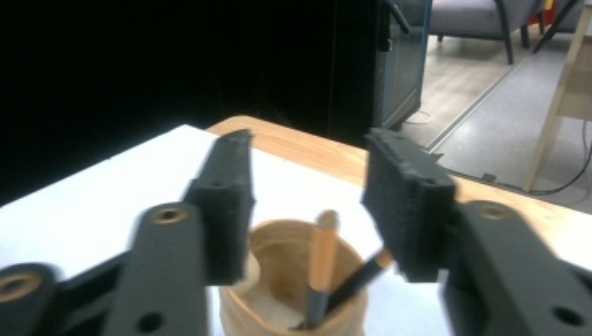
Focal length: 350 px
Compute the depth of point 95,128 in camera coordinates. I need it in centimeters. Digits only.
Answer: 103.8
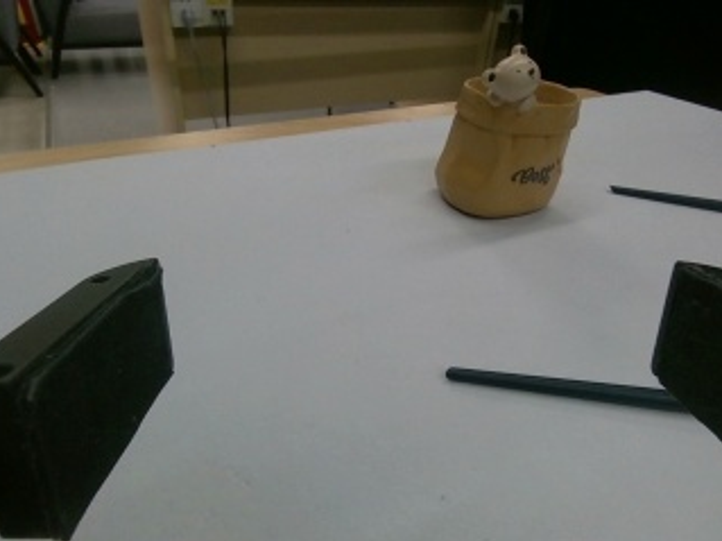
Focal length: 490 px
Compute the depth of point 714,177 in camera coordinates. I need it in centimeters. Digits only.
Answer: 42.3
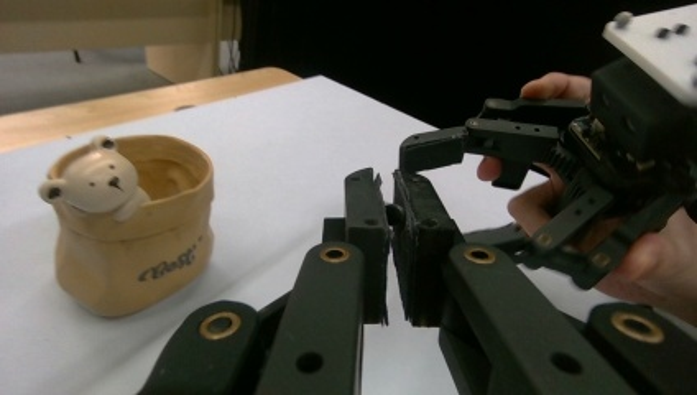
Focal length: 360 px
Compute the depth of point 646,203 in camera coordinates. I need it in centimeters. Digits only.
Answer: 16.0
